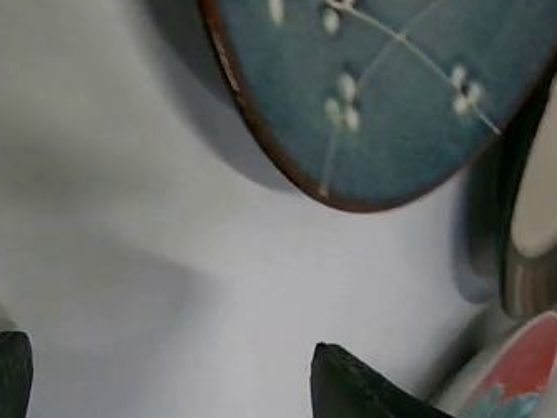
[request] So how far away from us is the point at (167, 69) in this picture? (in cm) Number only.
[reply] 15.4
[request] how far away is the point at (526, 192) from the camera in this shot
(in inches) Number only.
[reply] 13.9
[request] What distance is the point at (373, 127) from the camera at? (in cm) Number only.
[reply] 19.9
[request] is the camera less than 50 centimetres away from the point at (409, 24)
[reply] yes
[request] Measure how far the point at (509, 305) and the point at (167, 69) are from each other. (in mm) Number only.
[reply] 244
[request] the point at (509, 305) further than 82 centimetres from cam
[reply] no
